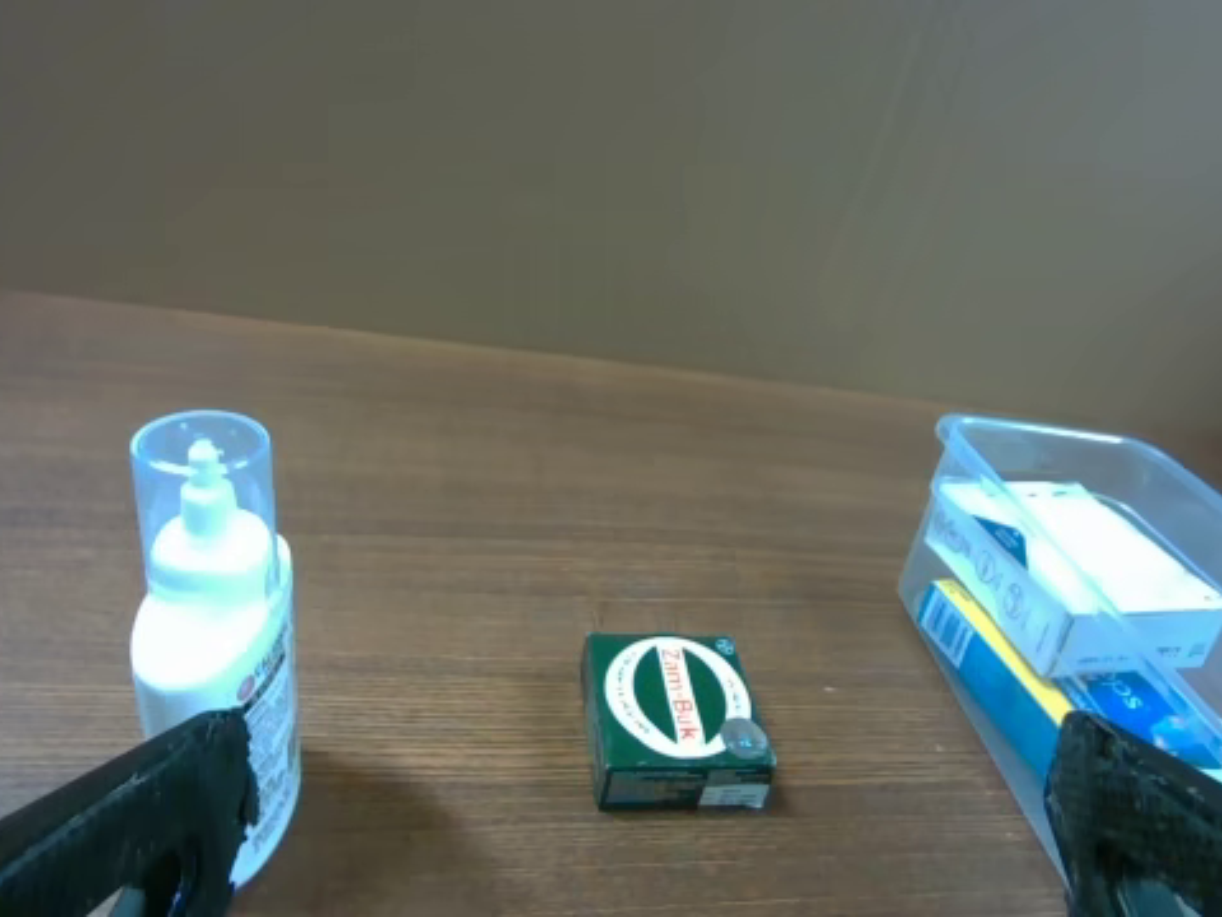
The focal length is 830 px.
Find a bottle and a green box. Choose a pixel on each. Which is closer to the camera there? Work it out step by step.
Bottle: pixel (210, 645), depth ≈ 19.4 cm
Green box: pixel (673, 729), depth ≈ 29.2 cm
Compare the depths: 19.4 < 29.2
Closer to the camera: bottle
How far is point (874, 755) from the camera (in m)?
0.333
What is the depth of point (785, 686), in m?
0.359
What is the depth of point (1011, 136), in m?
0.587
